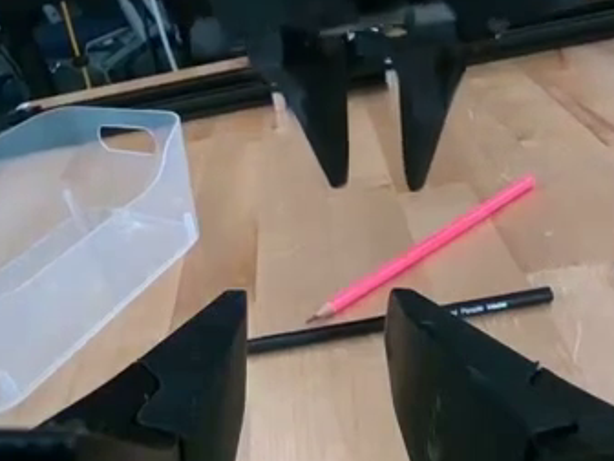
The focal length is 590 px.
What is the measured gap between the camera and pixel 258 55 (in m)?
0.29

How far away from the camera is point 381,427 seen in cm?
24.8

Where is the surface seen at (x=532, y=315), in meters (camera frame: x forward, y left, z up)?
(0.285, -0.105, -0.040)

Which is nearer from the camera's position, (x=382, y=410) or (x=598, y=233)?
(x=382, y=410)

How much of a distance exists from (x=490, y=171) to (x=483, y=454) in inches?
13.76

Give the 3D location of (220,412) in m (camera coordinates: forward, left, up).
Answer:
(0.074, 0.011, -0.023)

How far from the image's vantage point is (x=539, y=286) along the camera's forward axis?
0.988 ft

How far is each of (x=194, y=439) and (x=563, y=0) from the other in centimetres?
22.9

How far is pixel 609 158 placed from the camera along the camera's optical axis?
38.6cm

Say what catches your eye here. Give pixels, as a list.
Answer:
- clear bin [6,280]

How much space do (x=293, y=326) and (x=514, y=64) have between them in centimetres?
36.4

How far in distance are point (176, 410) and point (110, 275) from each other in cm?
28.2

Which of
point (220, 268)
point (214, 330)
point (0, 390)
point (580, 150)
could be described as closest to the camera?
point (214, 330)

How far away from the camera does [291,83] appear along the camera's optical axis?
0.973 feet

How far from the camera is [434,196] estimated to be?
385mm

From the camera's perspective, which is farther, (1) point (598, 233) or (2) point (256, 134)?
(2) point (256, 134)

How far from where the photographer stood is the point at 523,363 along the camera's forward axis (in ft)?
0.25

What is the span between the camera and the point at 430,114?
27.4 cm
